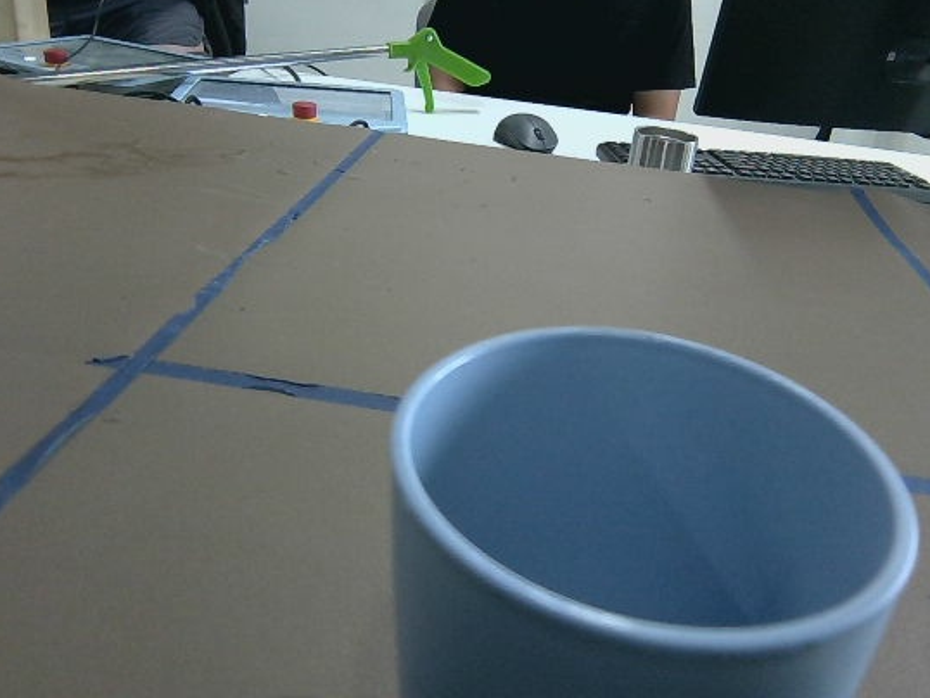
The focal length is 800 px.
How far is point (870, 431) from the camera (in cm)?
33.5
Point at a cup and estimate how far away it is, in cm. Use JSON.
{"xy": [638, 515], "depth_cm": 16.4}
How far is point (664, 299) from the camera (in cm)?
43.4
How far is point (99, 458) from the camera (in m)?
0.264
